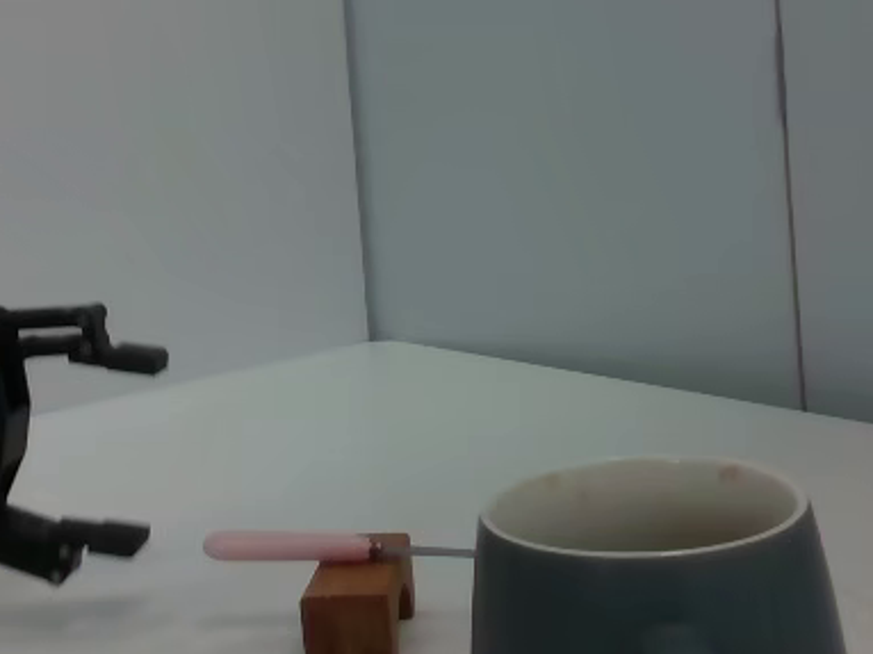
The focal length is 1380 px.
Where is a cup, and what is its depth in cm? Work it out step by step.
Location: (657, 636)
Endpoints: (472, 620), (837, 620)
Span in the image = 837 − 472 = 365 px
Real span ≈ 8.4 cm
Depth = focal length × real span ÷ span in the image = 1380 × 8.4 ÷ 365 = 31.8 cm
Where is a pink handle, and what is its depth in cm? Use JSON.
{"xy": [242, 543], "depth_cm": 49.6}
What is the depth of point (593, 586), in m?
0.302
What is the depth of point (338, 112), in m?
1.045
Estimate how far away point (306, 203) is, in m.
1.034
